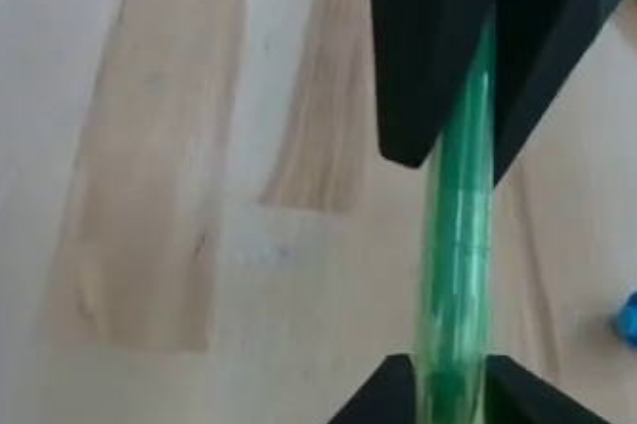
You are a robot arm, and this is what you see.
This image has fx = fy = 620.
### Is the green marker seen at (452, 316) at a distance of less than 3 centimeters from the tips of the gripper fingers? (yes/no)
Yes

